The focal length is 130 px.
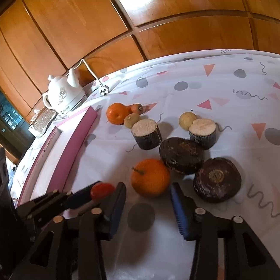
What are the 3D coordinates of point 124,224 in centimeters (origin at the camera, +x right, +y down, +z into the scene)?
(-1.7, 8.6, 11.6)

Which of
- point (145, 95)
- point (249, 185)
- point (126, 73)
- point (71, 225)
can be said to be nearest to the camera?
point (71, 225)

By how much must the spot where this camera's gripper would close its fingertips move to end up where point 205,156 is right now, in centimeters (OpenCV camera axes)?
(6.3, -2.9, 0.8)

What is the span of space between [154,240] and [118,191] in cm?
5.8

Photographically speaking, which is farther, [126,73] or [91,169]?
[126,73]

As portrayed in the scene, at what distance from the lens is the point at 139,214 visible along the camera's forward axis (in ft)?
0.389

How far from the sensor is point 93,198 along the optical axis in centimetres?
13.2

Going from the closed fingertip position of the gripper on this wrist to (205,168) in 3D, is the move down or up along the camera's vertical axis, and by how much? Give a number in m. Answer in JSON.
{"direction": "up", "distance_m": 0.023}

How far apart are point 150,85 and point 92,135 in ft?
0.576

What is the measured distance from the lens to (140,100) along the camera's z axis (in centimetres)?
27.7

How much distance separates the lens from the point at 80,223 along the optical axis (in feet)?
0.208

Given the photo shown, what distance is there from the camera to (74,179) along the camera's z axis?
0.641 feet

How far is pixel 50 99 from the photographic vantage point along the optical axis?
433 millimetres

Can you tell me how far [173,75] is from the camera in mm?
265

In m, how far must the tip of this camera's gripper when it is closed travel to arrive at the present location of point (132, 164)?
0.049

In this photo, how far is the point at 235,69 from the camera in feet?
0.648

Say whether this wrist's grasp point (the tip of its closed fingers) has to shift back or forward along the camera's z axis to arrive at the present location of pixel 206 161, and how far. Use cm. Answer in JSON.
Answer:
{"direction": "back", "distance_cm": 1.8}

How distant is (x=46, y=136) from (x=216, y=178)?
0.662 metres

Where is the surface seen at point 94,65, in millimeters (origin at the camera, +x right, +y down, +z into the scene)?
(-191, -316, 469)

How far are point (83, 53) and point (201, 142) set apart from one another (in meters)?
0.562

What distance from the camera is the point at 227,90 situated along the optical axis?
19.0cm

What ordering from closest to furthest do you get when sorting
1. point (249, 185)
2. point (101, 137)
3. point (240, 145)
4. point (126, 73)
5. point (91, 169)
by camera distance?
point (249, 185) → point (240, 145) → point (91, 169) → point (101, 137) → point (126, 73)

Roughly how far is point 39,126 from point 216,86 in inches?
30.39

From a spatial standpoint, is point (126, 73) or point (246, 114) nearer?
point (246, 114)

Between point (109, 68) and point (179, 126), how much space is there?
0.434 m

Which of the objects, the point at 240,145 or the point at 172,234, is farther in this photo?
the point at 240,145

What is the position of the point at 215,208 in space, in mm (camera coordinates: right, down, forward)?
(67, 60, 93)
